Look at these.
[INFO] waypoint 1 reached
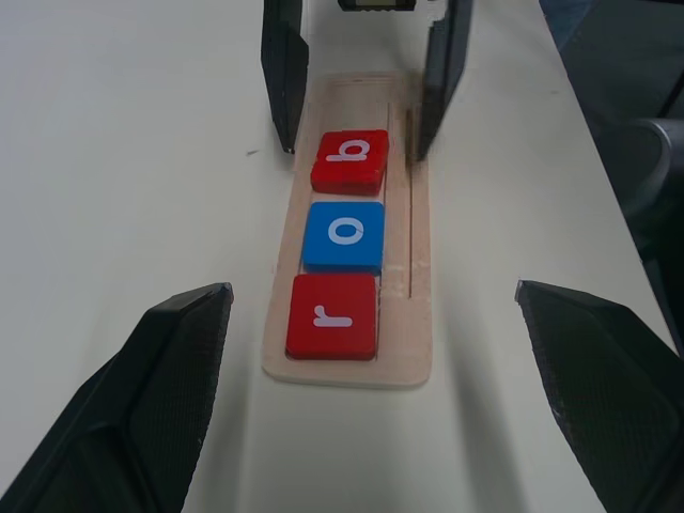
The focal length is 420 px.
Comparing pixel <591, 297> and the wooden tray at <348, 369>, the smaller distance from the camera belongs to pixel <591, 297>.
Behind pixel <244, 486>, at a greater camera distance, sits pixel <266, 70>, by 4.7 cm.
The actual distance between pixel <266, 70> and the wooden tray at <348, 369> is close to 12.0 cm.
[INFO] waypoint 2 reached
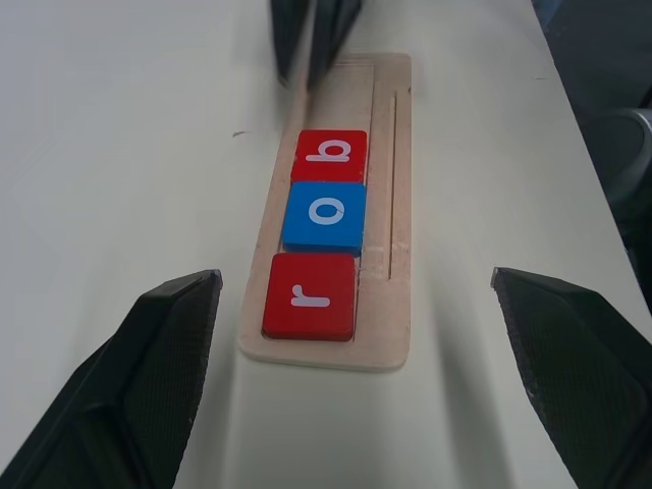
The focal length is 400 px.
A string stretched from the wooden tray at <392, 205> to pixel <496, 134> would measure 6.3 cm.
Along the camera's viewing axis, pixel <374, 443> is 11.3 cm out.
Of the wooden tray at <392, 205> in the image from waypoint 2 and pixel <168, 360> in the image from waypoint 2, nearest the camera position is pixel <168, 360> in the image from waypoint 2.
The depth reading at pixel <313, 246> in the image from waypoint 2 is 13.7 cm.
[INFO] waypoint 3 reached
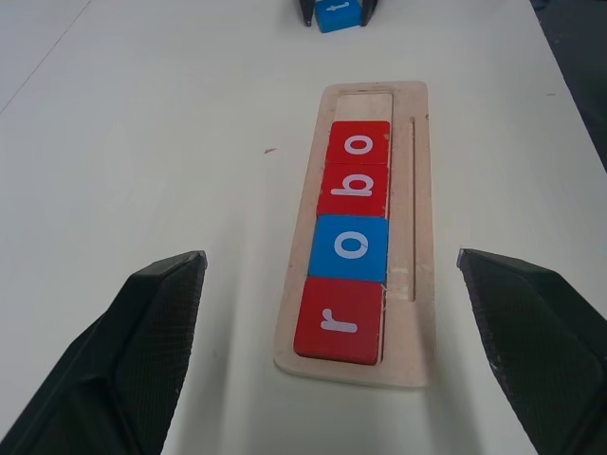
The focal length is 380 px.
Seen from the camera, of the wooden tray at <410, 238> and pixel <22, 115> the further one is pixel <22, 115>.
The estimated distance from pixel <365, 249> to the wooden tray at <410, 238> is 2.0 cm.
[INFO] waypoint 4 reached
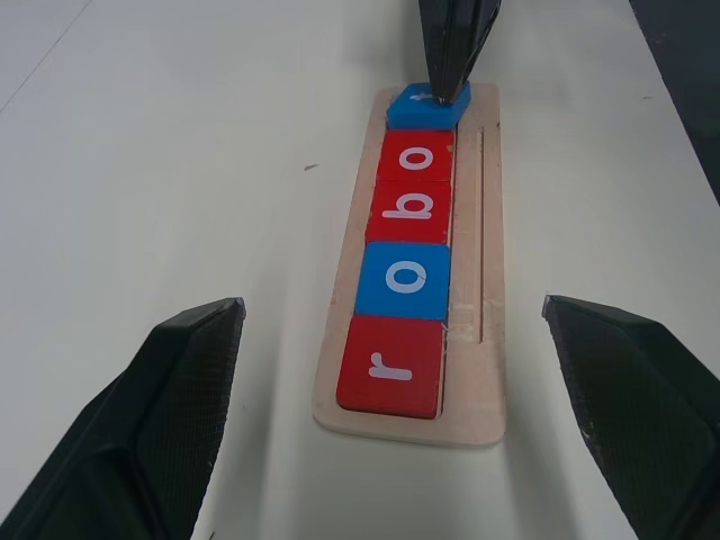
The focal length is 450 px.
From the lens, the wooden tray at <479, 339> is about 13.1 cm away.
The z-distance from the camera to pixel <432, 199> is 16.0 cm.
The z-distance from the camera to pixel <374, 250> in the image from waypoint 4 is 15.0 cm.
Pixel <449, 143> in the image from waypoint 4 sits 17.5 cm from the camera.
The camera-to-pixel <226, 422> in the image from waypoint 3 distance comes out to 12.3 cm.
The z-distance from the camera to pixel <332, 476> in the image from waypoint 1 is 12.0 cm.
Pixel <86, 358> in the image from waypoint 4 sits 15.7 cm from the camera.
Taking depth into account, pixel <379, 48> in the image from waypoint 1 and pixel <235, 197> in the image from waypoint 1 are 12.2 cm apart.
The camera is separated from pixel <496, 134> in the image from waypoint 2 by 17.3 cm.
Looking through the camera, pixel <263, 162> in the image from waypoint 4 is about 20.1 cm away.
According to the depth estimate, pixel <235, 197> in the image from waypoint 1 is 18.1 cm from the camera.
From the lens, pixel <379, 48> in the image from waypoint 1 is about 23.1 cm away.
